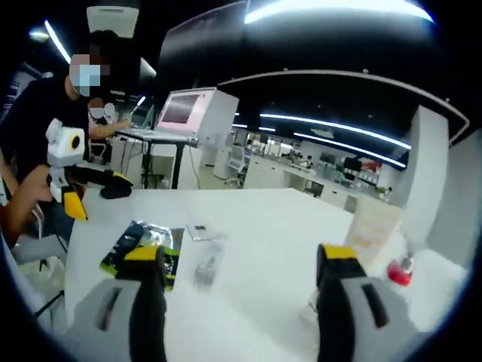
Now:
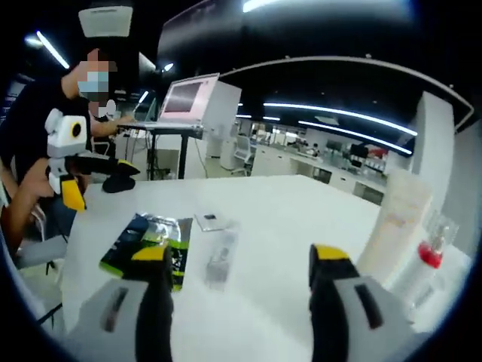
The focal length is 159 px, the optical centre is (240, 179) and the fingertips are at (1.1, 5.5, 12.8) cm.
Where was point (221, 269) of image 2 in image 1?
[208, 276]
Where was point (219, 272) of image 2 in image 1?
[206, 278]
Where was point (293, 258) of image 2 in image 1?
[277, 269]
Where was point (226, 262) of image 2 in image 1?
[212, 269]
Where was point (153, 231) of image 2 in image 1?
[148, 237]
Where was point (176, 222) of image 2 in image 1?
[169, 230]
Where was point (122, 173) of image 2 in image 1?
[117, 185]
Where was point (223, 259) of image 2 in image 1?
[210, 266]
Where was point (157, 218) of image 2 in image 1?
[152, 226]
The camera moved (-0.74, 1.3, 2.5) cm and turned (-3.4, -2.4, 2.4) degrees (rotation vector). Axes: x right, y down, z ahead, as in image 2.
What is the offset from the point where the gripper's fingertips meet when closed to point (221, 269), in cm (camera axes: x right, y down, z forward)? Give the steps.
Same point in image 1: (208, 276)
Lens distortion: too large to triangulate
Depth by eye ≈ 17.7 cm
Right of the camera ≈ -2.4 cm
Down from the camera ≈ 11.3 cm
Offset = (right, down, depth) - fingertips = (-2.4, 11.3, 17.7) - (1.1, 5.5, 12.8) = (-3.5, 5.8, 4.9) cm
Between the fingers? no
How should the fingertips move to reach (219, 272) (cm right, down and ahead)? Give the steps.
Same point in image 1: (206, 278)
Lens distortion: too large to triangulate
Depth by eye ≈ 17.7 cm
Right of the camera ≈ -2.7 cm
Down from the camera ≈ 11.9 cm
Offset = (right, down, depth) - fingertips = (-2.7, 11.9, 17.7) - (1.1, 5.5, 12.8) = (-3.8, 6.4, 4.9) cm
Between the fingers? no
